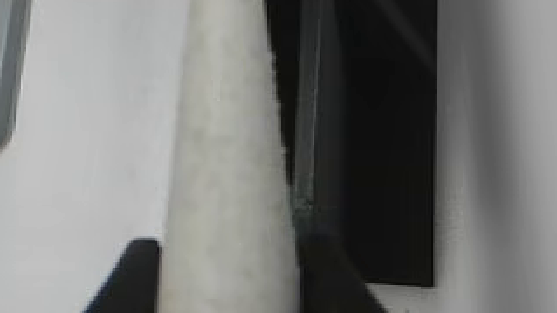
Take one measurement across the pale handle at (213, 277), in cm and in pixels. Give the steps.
Actual size ~ 1.6 cm
Edges: (161, 277), (297, 277)
Size in pixels = 297 - 161 = 136 px
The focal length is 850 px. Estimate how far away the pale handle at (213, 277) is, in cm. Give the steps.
Depth = focal length * actual size / size in pixels = 850 * 1.6 / 136 = 10.0 cm
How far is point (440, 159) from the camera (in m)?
0.313
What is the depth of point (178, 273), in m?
0.097
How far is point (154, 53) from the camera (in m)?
0.342
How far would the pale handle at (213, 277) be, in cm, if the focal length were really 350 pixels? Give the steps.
Depth = focal length * actual size / size in pixels = 350 * 1.6 / 136 = 4.1 cm
